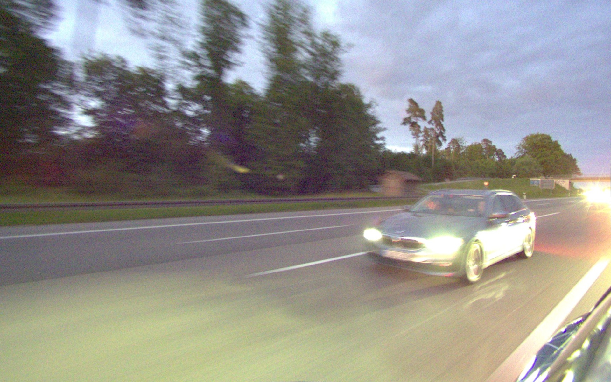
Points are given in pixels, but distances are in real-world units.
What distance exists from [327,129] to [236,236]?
112 feet

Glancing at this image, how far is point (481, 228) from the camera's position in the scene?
5.23m

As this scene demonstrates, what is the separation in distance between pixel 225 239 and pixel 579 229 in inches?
498

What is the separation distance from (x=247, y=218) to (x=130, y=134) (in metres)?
56.6

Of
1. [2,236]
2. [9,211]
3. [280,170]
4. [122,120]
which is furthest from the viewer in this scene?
[122,120]

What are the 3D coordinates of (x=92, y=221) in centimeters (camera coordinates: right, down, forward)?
(-852, 132, 1290)

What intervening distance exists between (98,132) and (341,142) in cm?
4961

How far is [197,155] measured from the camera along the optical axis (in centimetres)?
6338

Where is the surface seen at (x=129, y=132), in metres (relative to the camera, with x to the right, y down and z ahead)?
(-34.96, -10.81, 64.45)

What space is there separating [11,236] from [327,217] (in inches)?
459

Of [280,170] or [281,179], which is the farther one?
[281,179]

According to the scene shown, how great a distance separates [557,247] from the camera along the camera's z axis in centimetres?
811

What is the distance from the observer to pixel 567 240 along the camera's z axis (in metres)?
9.17

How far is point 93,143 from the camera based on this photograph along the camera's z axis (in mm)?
60487

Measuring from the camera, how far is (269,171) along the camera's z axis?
109 ft

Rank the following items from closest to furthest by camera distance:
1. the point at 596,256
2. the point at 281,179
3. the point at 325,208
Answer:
1. the point at 596,256
2. the point at 325,208
3. the point at 281,179

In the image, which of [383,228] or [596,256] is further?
[596,256]

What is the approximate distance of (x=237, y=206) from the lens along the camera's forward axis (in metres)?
19.5

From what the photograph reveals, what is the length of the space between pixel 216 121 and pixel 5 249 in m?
35.1

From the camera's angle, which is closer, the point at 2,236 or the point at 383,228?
the point at 383,228

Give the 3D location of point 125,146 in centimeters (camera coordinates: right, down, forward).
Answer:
(-3342, -744, 6006)

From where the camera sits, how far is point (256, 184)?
4408cm

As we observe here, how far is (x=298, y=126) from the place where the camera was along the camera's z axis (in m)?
33.9
